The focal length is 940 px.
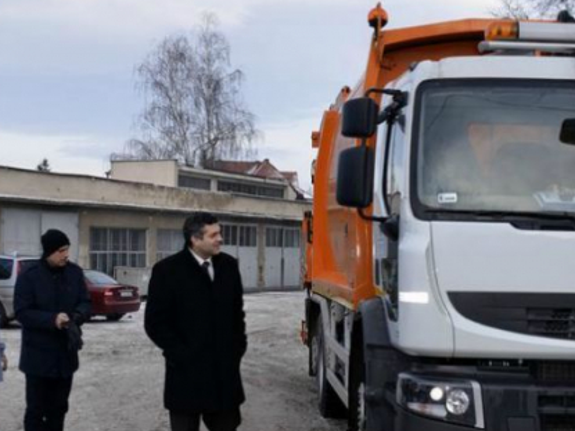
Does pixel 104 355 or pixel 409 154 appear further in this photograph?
pixel 104 355

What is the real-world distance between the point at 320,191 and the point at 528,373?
4602 millimetres

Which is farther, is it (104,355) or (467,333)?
(104,355)

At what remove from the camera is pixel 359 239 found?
270 inches

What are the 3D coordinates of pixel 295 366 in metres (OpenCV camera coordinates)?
(0.12, 2.18, 13.55)

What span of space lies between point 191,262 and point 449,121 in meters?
1.75

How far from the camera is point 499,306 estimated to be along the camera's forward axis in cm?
509

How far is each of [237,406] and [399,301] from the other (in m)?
1.28

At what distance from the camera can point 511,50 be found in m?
6.09

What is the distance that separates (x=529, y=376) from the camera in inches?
201

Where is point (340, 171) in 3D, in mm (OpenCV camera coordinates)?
(325, -271, 5830)

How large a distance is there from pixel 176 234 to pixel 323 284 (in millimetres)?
32714

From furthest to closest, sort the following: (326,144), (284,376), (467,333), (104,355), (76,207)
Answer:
(76,207), (104,355), (284,376), (326,144), (467,333)

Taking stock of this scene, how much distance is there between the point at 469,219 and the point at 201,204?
38410 millimetres

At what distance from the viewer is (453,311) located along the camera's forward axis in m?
5.10

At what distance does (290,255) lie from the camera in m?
50.7

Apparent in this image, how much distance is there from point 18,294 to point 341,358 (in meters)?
2.64

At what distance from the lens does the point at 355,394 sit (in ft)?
22.0

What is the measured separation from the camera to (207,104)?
5596 centimetres

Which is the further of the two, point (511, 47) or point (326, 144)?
point (326, 144)

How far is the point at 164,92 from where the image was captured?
55967 mm

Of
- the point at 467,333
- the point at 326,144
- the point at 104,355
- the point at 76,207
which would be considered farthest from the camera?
the point at 76,207

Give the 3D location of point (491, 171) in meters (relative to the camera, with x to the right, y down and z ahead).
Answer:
(1.17, -0.25, 5.40)
